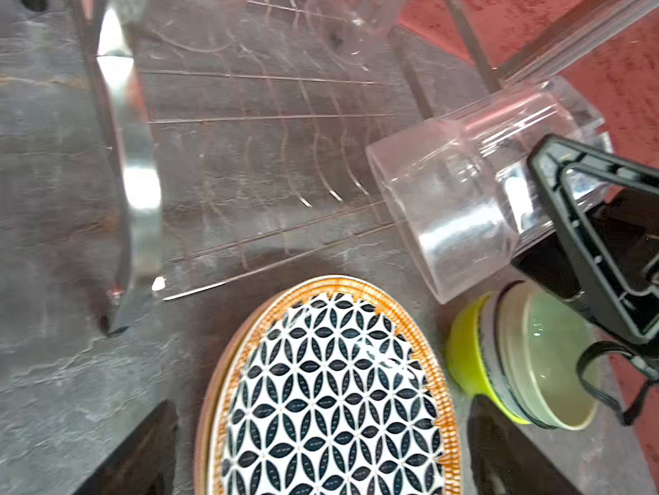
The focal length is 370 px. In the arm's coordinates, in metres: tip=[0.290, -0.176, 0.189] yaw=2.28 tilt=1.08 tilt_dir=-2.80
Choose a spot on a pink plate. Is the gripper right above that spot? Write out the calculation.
Pink plate: at (207, 429)
Spot straight below the gripper: (150, 425)
Error right in the picture ≈ 0.021 m
Error up in the picture ≈ -0.002 m
Picture right, in the arm's axes = (cos(yaw), sin(yaw)) = (cos(2.28), sin(2.28)) = (-0.651, 0.759)
Picture up, in the arm's axes = (-sin(yaw), cos(yaw)) = (-0.759, -0.651)
Move = error right × picture right + error up × picture up = 0.021 × (-0.651, 0.759) + (-0.002) × (-0.759, -0.651) = (-0.012, 0.017) m
New position = tip + move = (0.290, -0.176) + (-0.012, 0.017) = (0.278, -0.159) m
Distance to move = √((-0.012)² + 0.017²) = 0.021 m
Lined up (within 0.02 m)? 0.021 ≥ 0.02, so no
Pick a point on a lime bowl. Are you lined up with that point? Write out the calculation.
Lime bowl: at (469, 353)
Spot straight below the gripper: (150, 425)
Error right in the picture ≈ 0.253 m
Error up in the picture ≈ 0.053 m
Picture right, in the arm's axes = (cos(yaw), sin(yaw)) = (cos(2.28), sin(2.28)) = (-0.651, 0.759)
Picture up, in the arm's axes = (-sin(yaw), cos(yaw)) = (-0.759, -0.651)
Move = error right × picture right + error up × picture up = 0.253 × (-0.651, 0.759) + 0.053 × (-0.759, -0.651) = (-0.205, 0.158) m
New position = tip + move = (0.290, -0.176) + (-0.205, 0.158) = (0.085, -0.018) m
Distance to move = √((-0.205)² + 0.158²) = 0.259 m
Lined up (within 0.02 m)? 0.259 ≥ 0.02, so no
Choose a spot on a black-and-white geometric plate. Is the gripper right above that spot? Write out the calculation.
Black-and-white geometric plate: at (336, 415)
Spot straight below the gripper: (150, 425)
Error right in the picture ≈ 0.124 m
Error up in the picture ≈ 0.005 m
Picture right, in the arm's axes = (cos(yaw), sin(yaw)) = (cos(2.28), sin(2.28)) = (-0.651, 0.759)
Picture up, in the arm's axes = (-sin(yaw), cos(yaw)) = (-0.759, -0.651)
Move = error right × picture right + error up × picture up = 0.124 × (-0.651, 0.759) + 0.005 × (-0.759, -0.651) = (-0.085, 0.091) m
New position = tip + move = (0.290, -0.176) + (-0.085, 0.091) = (0.205, -0.085) m
Distance to move = √((-0.085)² + 0.091²) = 0.125 m
Lined up (within 0.02 m)? 0.125 ≥ 0.02, so no
